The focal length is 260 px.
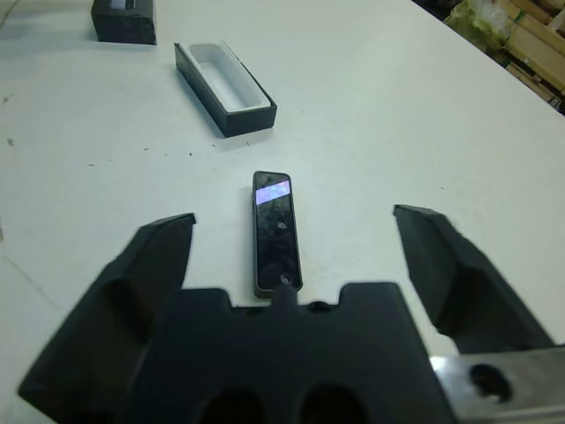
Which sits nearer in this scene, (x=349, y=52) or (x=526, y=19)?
(x=349, y=52)

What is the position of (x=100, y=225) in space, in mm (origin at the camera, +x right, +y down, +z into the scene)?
(-116, -1, 158)

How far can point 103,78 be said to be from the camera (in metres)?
0.215

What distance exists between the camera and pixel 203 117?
0.731ft

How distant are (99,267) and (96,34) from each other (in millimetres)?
232

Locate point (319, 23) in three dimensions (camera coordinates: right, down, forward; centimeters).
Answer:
(4.0, -29.9, 38.4)

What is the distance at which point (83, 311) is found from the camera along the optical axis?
0.062 m

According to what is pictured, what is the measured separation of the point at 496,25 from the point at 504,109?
202.5cm

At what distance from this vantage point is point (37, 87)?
7.58 inches

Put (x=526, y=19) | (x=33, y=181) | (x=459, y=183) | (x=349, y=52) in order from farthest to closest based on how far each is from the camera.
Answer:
(x=526, y=19) > (x=349, y=52) > (x=459, y=183) > (x=33, y=181)

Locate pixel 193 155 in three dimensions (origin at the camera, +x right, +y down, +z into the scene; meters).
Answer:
(-0.076, -0.055, 0.203)

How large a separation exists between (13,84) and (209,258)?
0.205 meters

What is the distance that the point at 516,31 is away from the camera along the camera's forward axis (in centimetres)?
172.1

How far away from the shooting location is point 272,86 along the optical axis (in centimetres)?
26.7

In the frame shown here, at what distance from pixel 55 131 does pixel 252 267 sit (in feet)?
0.544

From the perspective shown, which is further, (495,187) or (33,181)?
(495,187)

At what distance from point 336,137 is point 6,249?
249mm

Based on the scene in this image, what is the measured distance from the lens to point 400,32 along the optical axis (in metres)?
0.459

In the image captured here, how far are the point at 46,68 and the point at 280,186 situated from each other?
0.215 m

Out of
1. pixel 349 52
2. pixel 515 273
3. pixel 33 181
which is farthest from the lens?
pixel 349 52

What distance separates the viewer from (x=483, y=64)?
481 mm

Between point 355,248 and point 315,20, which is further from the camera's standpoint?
point 315,20

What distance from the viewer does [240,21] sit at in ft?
1.062
